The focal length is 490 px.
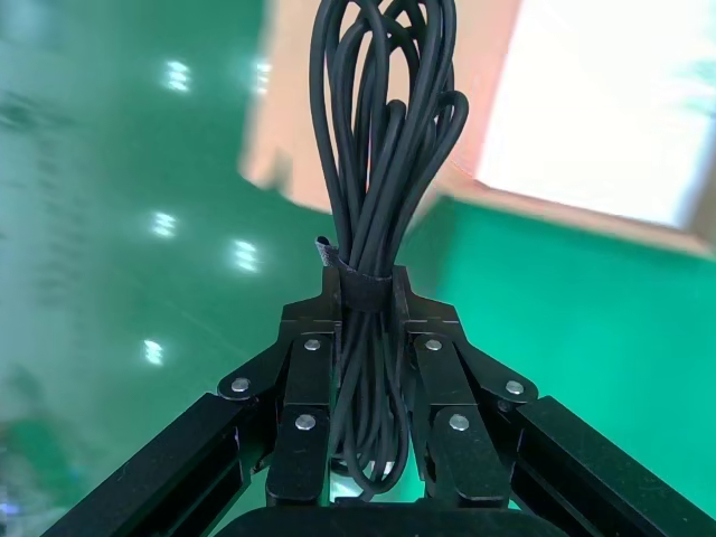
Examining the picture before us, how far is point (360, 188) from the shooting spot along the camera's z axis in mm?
152

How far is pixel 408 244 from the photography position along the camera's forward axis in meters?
0.47

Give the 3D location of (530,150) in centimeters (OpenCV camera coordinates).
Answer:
(13.4, -9.2, 38.4)

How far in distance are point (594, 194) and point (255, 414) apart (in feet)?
1.08

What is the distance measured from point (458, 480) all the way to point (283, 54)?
1.605 feet

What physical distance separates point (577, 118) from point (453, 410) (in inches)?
12.84

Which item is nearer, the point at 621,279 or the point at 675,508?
the point at 675,508

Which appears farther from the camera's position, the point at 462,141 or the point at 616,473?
the point at 462,141

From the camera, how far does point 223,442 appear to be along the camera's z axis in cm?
9.4

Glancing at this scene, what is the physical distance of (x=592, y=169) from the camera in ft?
1.17

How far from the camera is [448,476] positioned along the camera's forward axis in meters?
0.09

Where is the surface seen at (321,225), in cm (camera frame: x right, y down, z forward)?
(-4.4, -5.1, 58.2)

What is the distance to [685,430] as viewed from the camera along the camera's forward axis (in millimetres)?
335

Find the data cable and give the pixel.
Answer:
(380,145)

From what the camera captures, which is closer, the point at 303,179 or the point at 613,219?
the point at 613,219

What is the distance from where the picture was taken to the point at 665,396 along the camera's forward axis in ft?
1.12

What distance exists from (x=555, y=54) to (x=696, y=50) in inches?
3.45

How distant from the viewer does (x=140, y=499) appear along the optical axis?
0.08 meters
